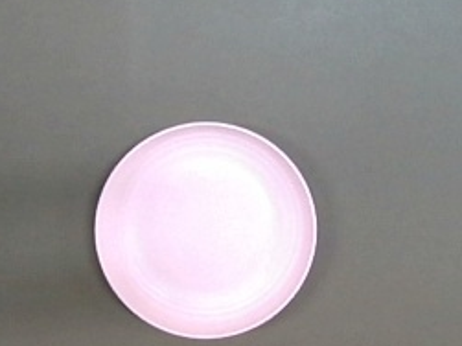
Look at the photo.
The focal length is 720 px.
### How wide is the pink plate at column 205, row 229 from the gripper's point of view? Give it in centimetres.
19.9 centimetres

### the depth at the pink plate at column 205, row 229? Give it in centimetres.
65.0 centimetres

